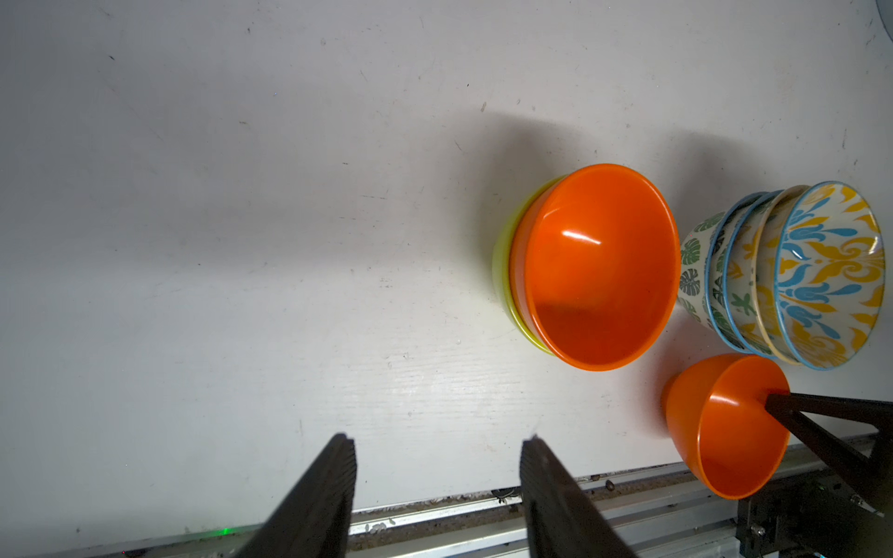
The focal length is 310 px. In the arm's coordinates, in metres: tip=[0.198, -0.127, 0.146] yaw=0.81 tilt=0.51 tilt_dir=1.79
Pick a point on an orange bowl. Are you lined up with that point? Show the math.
Orange bowl: pixel (593, 258)
Going straight down, the gripper lands at: (384, 338)
Offset right in the image ≈ 0.146 m
Offset up in the image ≈ 0.054 m
Image right, in the arm's axes = (cos(yaw), sin(yaw)) = (cos(0.81), sin(0.81)) = (0.689, 0.724)
Image up, in the arm's axes = (-sin(yaw), cos(yaw)) = (-0.724, 0.689)
Move = offset right × image right + offset up × image up = 0.146 × (0.689, 0.724) + 0.054 × (-0.724, 0.689) = (0.061, 0.143) m
Target = tip + move = (0.198, -0.127) + (0.061, 0.143) = (0.259, 0.016) m
Distance to move = √(0.061² + 0.143²) = 0.155 m
Lined up (within 0.02 m)? 0.155 ≥ 0.02, so no
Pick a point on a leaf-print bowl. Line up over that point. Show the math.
Leaf-print bowl: pixel (739, 301)
Going straight down, the gripper lands at: (384, 338)
Offset right in the image ≈ 0.245 m
Offset up in the image ≈ 0.024 m
Image right, in the arm's axes = (cos(yaw), sin(yaw)) = (cos(0.81), sin(0.81)) = (0.689, 0.724)
Image up, in the arm's axes = (-sin(yaw), cos(yaw)) = (-0.724, 0.689)
Move = offset right × image right + offset up × image up = 0.245 × (0.689, 0.724) + 0.024 × (-0.724, 0.689) = (0.151, 0.194) m
Target = tip + move = (0.198, -0.127) + (0.151, 0.194) = (0.349, 0.067) m
Distance to move = √(0.151² + 0.194²) = 0.246 m
Lined up before moving (within 0.02 m)? 0.246 ≥ 0.02, so no
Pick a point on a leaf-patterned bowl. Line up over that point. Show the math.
Leaf-patterned bowl: pixel (736, 214)
Going straight down, the gripper lands at: (384, 338)
Offset right in the image ≈ 0.260 m
Offset up in the image ≈ 0.085 m
Image right, in the arm's axes = (cos(yaw), sin(yaw)) = (cos(0.81), sin(0.81)) = (0.689, 0.724)
Image up, in the arm's axes = (-sin(yaw), cos(yaw)) = (-0.724, 0.689)
Move = offset right × image right + offset up × image up = 0.260 × (0.689, 0.724) + 0.085 × (-0.724, 0.689) = (0.118, 0.247) m
Target = tip + move = (0.198, -0.127) + (0.118, 0.247) = (0.316, 0.120) m
Distance to move = √(0.118² + 0.247²) = 0.274 m
Lined up before moving (within 0.02 m)? 0.274 ≥ 0.02, so no
